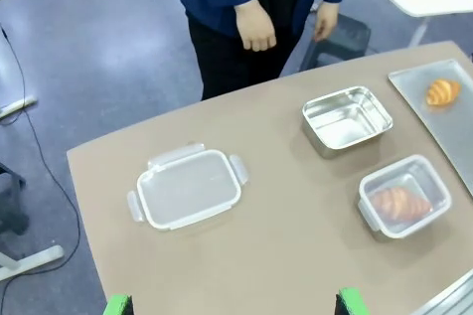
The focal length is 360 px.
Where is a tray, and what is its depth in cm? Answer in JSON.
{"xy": [468, 128], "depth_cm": 80.5}
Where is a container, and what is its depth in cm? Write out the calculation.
Position in the image: (349, 116)
Opposite edges: (332, 93), (357, 143)
Span in pixels = sqrt((357 - 332)^2 + (143 - 93)^2) = 56 px
True span ≈ 12.3 cm
Depth = focal length * true span / span in pixels = 360 * 12.3 / 56 = 79.1 cm
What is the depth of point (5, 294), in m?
1.432
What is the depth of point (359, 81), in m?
0.841
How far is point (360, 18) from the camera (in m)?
2.270
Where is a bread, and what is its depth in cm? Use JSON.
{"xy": [441, 93], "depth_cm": 79.8}
